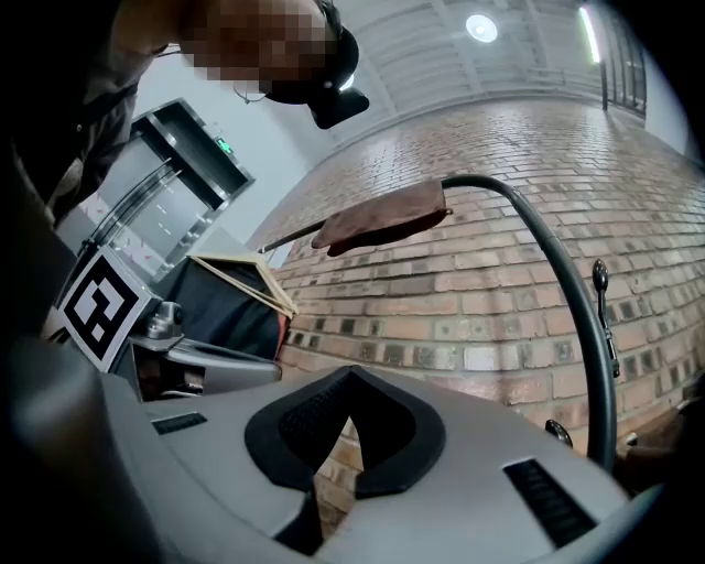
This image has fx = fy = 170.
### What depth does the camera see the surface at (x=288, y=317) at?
about 23.4 in

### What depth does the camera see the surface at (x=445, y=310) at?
about 14.0 in

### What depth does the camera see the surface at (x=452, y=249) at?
about 17.1 in

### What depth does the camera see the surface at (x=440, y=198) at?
about 9.6 in

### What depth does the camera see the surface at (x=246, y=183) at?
about 82.2 in

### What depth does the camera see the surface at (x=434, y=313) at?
about 14.4 in

